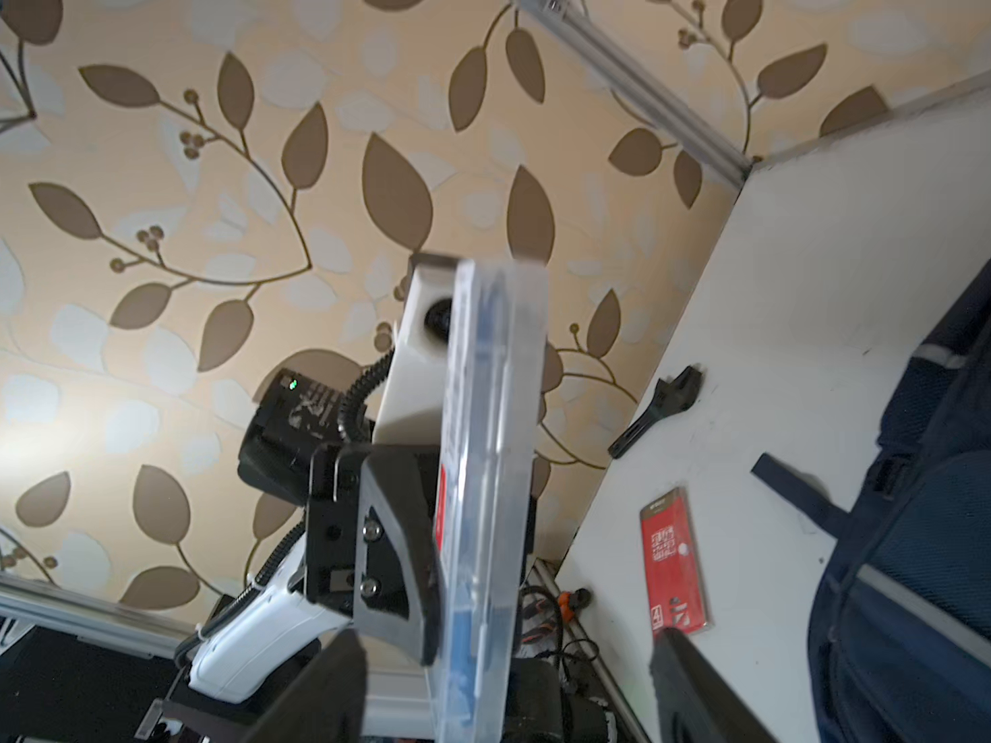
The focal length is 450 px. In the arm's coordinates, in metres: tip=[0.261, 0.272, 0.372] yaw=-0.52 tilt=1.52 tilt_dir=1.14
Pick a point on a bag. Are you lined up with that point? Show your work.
Bag: pixel (977, 616)
Where the gripper would land if lowered straight down: right of the picture
Offset right in the picture ≈ 0.026 m, after correcting for the viewing angle (in raw pixels, the point is left of the landing spot)
Offset up in the picture ≈ 0.083 m
Picture right, in the arm's axes = (cos(yaw), sin(yaw)) = (cos(-0.52), sin(-0.52)) = (0.868, -0.497)
Picture up, in the arm's axes = (-sin(yaw), cos(yaw)) = (0.497, 0.868)
Move = offset right × picture right + offset up × picture up = 0.026 × (0.868, -0.497) + 0.083 × (0.497, 0.868) = (0.064, 0.059) m
Target = tip + move = (0.261, 0.272) + (0.064, 0.059) = (0.325, 0.331) m
Distance to move = √(0.064² + 0.059²) = 0.087 m
Lined up (within 0.02 m)? 0.087 ≥ 0.02, so no
